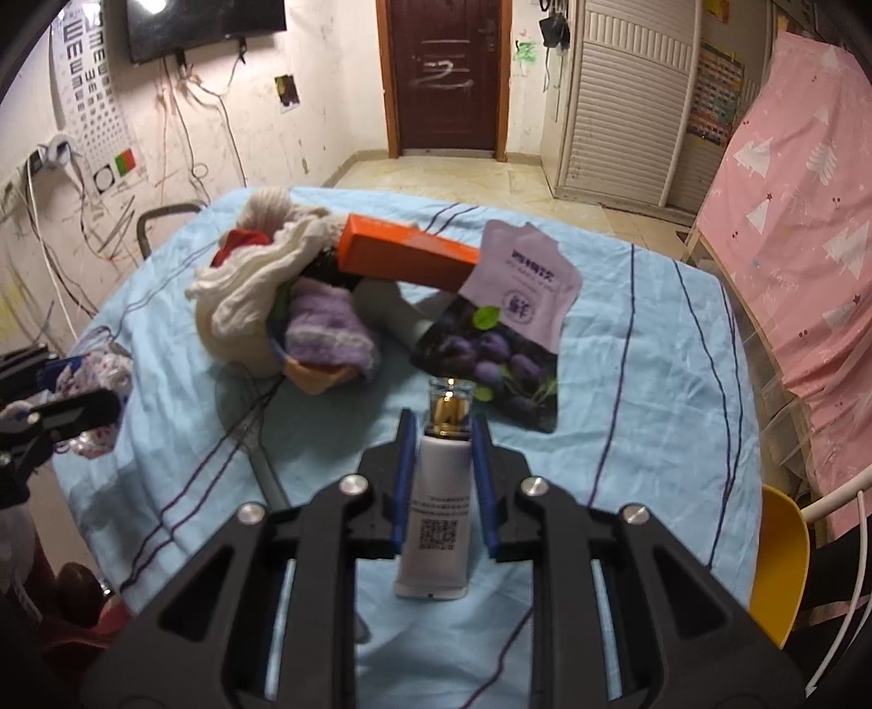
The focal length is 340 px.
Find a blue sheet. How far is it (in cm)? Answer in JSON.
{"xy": [685, 424], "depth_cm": 14.6}
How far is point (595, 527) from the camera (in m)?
0.068
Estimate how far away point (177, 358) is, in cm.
18.0
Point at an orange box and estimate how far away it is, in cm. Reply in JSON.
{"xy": [374, 247], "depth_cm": 16.0}
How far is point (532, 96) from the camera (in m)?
1.831
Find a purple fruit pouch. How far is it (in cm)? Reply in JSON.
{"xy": [497, 333], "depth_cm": 17.5}
